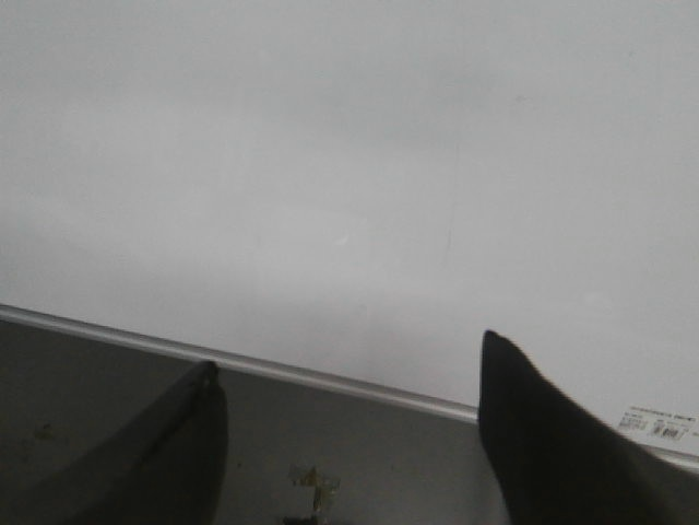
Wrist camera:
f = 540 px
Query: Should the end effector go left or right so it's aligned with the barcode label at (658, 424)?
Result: Right.
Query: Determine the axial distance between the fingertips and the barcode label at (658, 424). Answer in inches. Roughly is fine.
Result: 9 inches.
